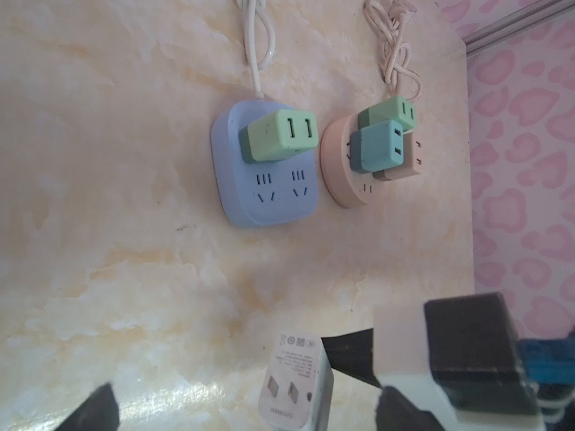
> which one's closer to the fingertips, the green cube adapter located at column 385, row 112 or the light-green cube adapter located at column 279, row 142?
light-green cube adapter
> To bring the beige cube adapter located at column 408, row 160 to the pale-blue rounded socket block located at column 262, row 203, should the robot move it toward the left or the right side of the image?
left
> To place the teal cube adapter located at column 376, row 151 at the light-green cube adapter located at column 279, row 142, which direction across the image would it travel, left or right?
left
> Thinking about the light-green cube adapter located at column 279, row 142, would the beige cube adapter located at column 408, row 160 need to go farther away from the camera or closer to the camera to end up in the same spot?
closer
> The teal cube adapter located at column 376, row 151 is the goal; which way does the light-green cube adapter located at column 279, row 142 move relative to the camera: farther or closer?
farther
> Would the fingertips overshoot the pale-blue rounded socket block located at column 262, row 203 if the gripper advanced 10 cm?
nope
